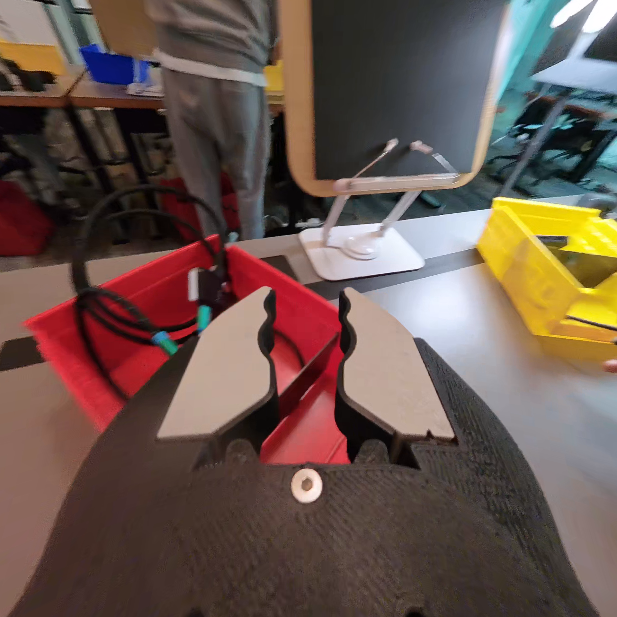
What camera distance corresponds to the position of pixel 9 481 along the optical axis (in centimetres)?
23.7

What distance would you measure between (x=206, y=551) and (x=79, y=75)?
201.1 centimetres

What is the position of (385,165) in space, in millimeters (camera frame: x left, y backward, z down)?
(-112, -377, -209)

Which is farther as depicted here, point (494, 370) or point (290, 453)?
point (494, 370)

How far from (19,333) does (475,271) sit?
748mm

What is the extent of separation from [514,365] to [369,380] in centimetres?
42.1

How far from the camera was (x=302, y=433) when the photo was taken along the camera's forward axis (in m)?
0.287

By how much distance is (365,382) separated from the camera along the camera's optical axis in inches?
3.00

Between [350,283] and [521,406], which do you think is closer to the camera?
[521,406]

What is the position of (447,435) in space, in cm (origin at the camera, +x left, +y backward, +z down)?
(-3.4, -6.3, 3.1)

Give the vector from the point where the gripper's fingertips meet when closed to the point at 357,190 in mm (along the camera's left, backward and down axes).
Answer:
(-69, -220, -158)

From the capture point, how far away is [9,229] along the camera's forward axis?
130.3 cm

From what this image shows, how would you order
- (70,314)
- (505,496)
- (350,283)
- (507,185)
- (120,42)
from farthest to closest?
(120,42)
(507,185)
(350,283)
(70,314)
(505,496)

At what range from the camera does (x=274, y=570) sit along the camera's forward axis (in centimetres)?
4.0

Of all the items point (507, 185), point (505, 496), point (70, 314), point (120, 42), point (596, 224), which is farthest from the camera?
point (120, 42)

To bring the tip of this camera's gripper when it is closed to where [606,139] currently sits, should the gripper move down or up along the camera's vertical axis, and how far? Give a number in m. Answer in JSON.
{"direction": "up", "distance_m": 1.802}

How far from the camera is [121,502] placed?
0.051 m

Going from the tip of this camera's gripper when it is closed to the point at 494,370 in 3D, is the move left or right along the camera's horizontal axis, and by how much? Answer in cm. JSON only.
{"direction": "right", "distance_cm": 26.7}

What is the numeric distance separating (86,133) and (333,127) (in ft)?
5.631

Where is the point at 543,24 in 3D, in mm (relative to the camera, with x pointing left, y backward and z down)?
(-3723, -4105, -4503)

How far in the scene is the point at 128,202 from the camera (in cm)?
186.0

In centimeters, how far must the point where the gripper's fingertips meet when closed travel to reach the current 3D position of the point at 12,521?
32.5

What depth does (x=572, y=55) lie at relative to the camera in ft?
1.235

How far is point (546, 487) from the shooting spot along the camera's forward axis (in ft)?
0.908

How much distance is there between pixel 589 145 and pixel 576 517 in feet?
15.547

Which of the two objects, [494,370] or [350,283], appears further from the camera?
[350,283]

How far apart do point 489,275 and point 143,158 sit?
2946 mm
